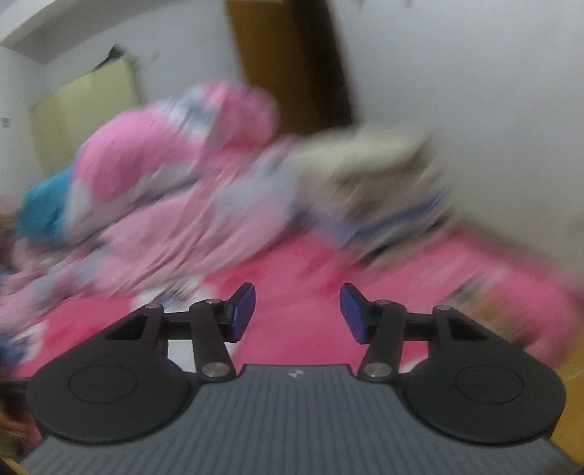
Measured from the camera, the surface at (432, 128) is 1.24m away.
The surface at (225, 30) lies at roughly 2.06m from the camera.
Out of the surface at (124, 194) and the surface at (362, 121), closest to the camera is the surface at (124, 194).
